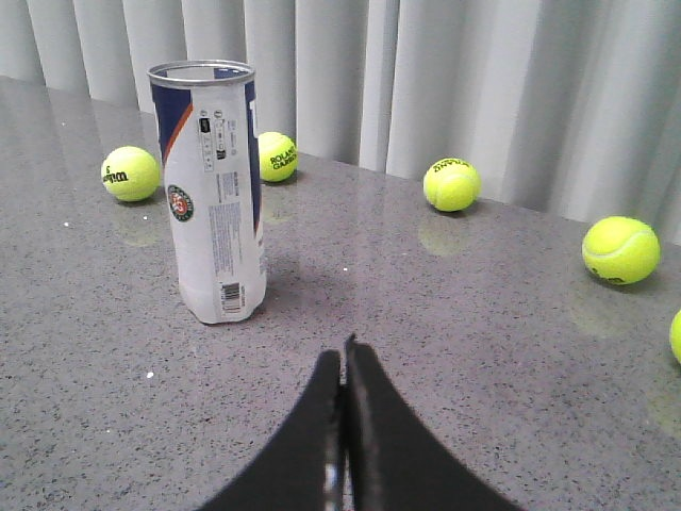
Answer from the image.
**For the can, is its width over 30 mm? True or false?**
true

